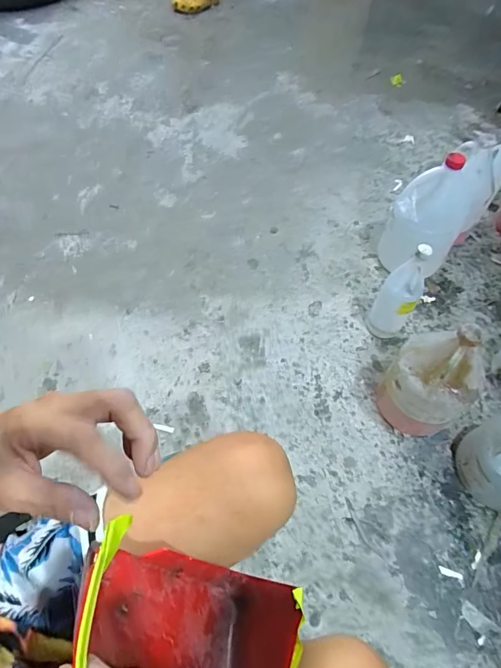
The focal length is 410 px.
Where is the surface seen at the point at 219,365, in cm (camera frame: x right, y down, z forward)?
(-7.1, 7.2, 94.6)

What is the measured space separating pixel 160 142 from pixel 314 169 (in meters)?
0.519

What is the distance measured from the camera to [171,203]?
4.084ft

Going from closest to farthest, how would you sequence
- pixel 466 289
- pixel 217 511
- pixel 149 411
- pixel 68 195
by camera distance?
pixel 217 511
pixel 149 411
pixel 466 289
pixel 68 195

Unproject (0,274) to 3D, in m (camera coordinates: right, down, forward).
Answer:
(-0.629, -0.150, 1.041)

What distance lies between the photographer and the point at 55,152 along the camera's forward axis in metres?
1.324

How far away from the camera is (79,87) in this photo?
1.517m

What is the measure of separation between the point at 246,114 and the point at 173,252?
68.2 centimetres

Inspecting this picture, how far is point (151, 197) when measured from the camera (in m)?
1.249

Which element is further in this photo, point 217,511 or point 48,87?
point 48,87

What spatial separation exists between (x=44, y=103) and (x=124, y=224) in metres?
0.668

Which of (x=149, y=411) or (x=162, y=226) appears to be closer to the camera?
(x=149, y=411)

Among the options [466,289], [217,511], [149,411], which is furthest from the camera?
[466,289]

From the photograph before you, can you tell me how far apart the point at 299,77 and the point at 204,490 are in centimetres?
175.4

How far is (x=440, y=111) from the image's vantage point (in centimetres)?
156.5

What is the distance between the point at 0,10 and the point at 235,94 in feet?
3.965

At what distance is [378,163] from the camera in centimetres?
138.6

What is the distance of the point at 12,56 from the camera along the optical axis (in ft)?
5.199

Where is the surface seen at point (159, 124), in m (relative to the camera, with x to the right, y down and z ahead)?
(-0.316, -0.728, 1.426)

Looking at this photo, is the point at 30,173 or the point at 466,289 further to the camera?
the point at 30,173

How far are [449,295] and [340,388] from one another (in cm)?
42.2

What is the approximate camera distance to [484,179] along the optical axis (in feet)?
3.287

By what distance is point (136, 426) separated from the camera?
0.244 meters
